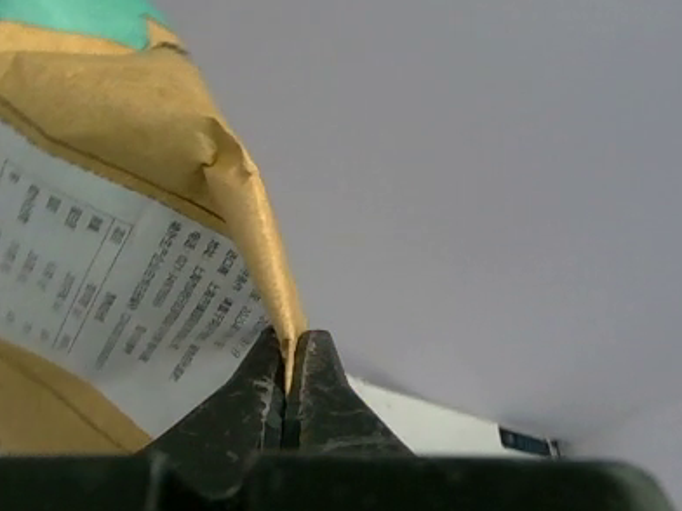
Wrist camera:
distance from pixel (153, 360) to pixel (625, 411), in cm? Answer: 99.9
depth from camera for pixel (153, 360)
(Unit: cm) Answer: 14.7
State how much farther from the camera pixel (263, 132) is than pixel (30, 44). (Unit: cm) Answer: 42.5
